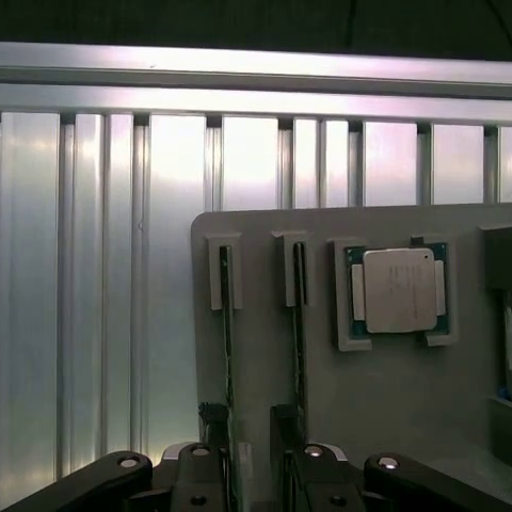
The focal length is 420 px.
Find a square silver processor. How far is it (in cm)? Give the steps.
Location: (398, 274)
Opposite edges: (399, 248), (400, 332)
Span in pixels = √((400 - 399)² + (332 - 248)²) = 84 px
Real span ≈ 4.3 cm
Depth = focal length × real span / span in pixels = 420 × 4.3 / 84 = 21.5 cm
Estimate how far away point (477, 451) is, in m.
0.230
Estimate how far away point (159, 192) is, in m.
0.231
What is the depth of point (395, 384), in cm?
22.7
